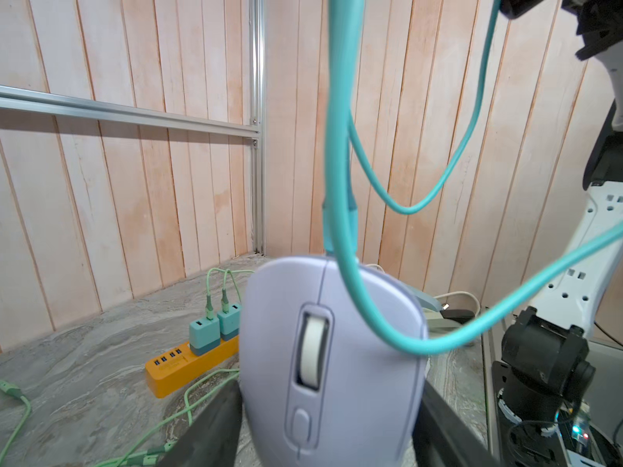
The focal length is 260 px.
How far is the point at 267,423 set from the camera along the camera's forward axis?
7.8 cm

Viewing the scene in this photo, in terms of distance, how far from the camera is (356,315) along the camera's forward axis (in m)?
0.066

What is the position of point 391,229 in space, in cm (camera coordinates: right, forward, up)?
(22.4, 71.4, 0.8)

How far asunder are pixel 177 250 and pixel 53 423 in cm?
41.8

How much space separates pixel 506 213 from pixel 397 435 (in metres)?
0.665

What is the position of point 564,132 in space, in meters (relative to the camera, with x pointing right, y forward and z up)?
(0.504, 0.497, 0.188)

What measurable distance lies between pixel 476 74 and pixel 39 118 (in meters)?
0.826

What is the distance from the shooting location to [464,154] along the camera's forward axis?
1.938 ft

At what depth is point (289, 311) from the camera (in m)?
0.073

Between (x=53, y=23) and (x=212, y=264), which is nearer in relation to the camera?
(x=53, y=23)

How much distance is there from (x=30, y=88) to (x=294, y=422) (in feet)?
2.103

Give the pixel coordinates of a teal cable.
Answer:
[341, 121]

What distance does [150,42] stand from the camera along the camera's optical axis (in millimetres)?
577

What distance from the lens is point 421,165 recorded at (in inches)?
25.34

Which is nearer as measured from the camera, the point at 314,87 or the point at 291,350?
the point at 291,350

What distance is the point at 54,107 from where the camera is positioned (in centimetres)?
45.9

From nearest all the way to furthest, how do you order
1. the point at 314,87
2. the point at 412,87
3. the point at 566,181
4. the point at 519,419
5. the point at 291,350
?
1. the point at 291,350
2. the point at 519,419
3. the point at 566,181
4. the point at 412,87
5. the point at 314,87

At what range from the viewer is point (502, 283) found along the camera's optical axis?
603mm
